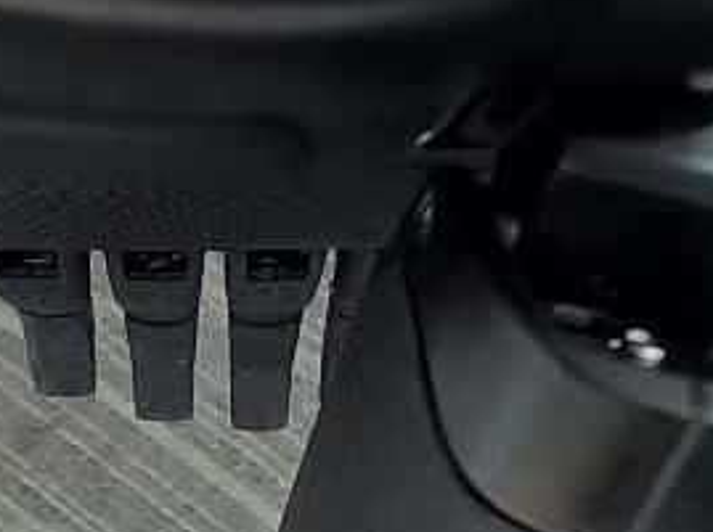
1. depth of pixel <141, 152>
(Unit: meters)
0.062 m
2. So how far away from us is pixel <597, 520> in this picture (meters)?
0.057 m
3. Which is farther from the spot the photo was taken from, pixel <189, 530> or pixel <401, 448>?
Pixel <189, 530>
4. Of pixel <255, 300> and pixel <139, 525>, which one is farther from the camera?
Pixel <139, 525>
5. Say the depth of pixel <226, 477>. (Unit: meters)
0.453 m
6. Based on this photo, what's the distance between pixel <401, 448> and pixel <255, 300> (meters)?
0.072 m
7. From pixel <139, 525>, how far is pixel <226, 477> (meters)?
0.058 m
